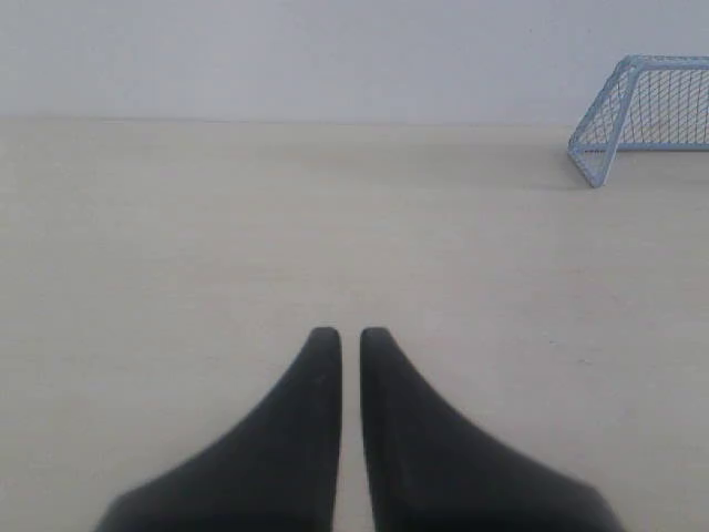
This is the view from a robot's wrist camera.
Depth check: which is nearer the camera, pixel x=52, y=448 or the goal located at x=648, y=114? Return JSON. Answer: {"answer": "pixel x=52, y=448"}
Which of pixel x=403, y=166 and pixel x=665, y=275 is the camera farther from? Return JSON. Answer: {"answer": "pixel x=403, y=166"}
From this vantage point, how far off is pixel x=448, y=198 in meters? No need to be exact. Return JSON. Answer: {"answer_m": 0.53}
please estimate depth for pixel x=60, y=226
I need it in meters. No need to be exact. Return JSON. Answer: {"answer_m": 0.48}
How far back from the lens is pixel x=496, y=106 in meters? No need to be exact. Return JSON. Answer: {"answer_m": 0.68}
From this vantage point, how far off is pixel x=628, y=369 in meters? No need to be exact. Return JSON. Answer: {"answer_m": 0.35}
